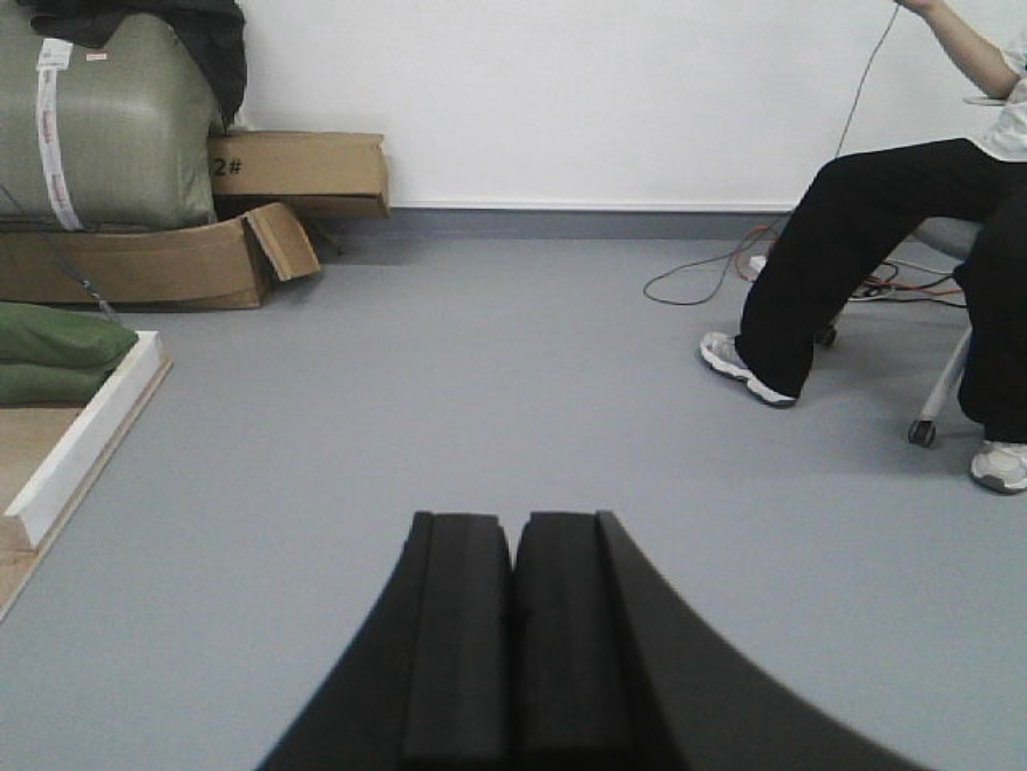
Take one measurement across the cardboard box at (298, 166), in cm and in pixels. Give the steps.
Real span ≈ 24.7 cm
Edges: (298, 132), (298, 212)
Apparent span = 212 - 132 = 80 px
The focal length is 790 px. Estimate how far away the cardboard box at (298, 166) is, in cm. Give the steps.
Depth = focal length * real span / apparent span = 790 * 24.7 / 80 = 243.9 cm
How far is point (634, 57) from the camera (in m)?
2.441
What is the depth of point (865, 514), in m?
1.536
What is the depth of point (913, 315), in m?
2.310
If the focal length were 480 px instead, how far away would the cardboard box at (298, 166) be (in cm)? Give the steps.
Depth = focal length * real span / apparent span = 480 * 24.7 / 80 = 148.2 cm
